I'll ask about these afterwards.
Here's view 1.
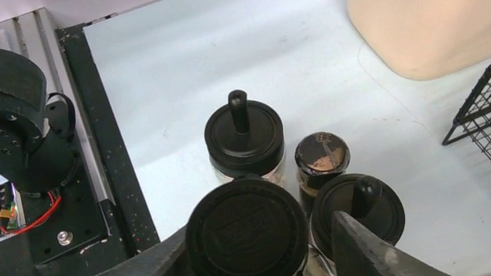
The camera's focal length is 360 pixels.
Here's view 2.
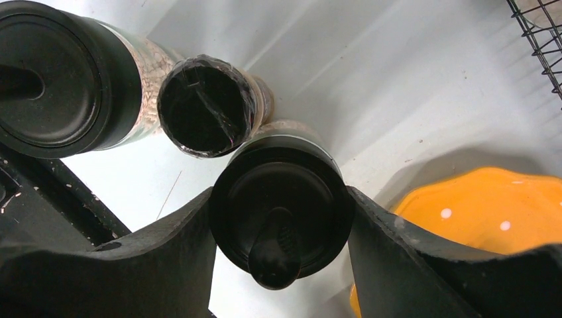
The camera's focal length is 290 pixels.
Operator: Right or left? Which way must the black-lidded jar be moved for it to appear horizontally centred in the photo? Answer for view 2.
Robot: right
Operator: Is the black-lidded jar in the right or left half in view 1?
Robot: right
